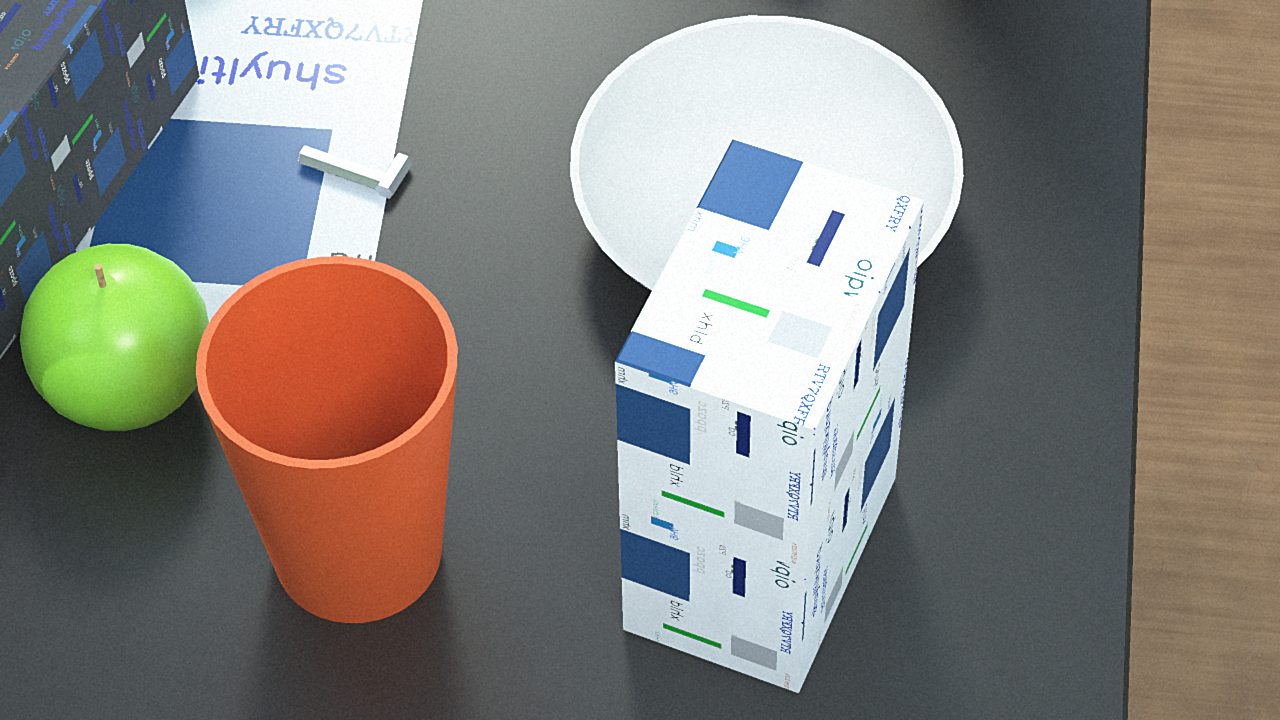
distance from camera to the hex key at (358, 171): 112 cm
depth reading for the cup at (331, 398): 101 cm
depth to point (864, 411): 94 cm
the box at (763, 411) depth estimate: 88 cm
